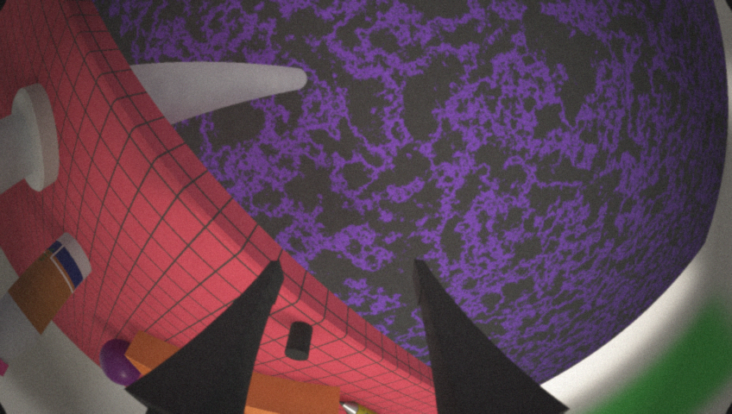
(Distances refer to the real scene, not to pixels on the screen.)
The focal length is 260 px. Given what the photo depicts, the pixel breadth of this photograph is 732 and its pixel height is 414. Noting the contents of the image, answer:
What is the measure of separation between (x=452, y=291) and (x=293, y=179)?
1.133 metres

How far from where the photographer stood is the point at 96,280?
154 mm

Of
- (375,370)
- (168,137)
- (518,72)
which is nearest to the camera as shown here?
(168,137)

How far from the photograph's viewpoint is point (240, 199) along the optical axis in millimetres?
1169

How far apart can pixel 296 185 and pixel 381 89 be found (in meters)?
0.560

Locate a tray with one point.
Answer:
(261, 386)

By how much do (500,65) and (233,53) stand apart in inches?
44.10

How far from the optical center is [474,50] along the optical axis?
851 mm

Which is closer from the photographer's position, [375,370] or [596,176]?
[375,370]

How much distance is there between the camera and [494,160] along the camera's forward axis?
42.50 inches

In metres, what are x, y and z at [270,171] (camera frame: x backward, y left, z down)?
(-1.103, 0.430, -0.162)

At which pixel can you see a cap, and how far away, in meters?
[299,341], 0.140 meters

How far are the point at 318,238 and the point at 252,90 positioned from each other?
0.905 meters

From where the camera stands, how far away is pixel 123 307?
0.169m

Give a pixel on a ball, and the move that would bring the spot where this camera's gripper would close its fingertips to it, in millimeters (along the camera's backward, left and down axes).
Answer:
(122, 360), offset (-62, 296, 164)

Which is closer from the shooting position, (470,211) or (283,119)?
(283,119)

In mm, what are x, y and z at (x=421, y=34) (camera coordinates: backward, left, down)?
(-833, -216, -669)

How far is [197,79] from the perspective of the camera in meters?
0.272

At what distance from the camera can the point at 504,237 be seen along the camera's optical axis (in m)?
1.286

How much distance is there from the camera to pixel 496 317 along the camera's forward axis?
1.644 meters
